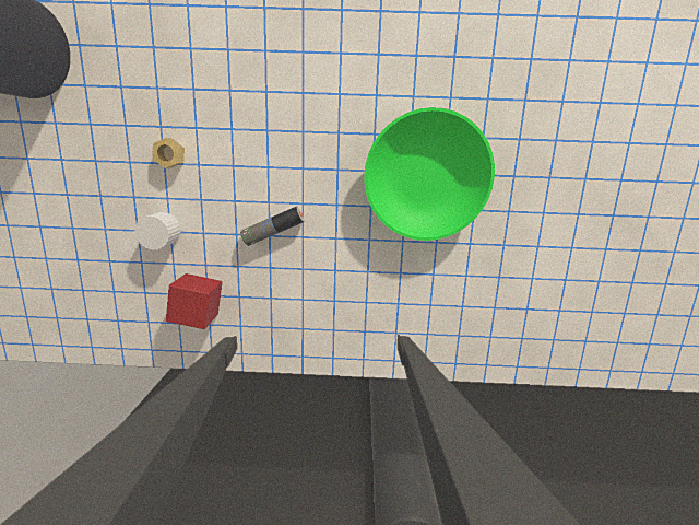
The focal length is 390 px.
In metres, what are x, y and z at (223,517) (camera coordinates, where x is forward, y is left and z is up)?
(0.562, 0.184, -0.371)

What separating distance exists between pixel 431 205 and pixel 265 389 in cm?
64.2

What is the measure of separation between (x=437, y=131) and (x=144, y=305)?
37.1 cm

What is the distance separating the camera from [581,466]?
680 millimetres

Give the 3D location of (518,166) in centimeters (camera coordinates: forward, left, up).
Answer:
(38.9, -17.0, 9.6)

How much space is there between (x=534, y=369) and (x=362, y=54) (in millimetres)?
390

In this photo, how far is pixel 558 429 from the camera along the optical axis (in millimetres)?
772

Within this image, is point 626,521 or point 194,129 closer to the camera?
point 194,129

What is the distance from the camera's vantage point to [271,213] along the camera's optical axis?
0.409 meters

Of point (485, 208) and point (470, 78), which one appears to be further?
point (485, 208)

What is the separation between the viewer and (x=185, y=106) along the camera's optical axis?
38.2 cm

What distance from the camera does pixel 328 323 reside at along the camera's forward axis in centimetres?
44.1

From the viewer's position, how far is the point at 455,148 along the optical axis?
380 mm

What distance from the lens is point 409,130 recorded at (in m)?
0.372

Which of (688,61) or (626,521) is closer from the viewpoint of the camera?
(688,61)

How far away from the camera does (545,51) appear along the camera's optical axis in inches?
14.19

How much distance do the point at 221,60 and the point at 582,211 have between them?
1.286 feet
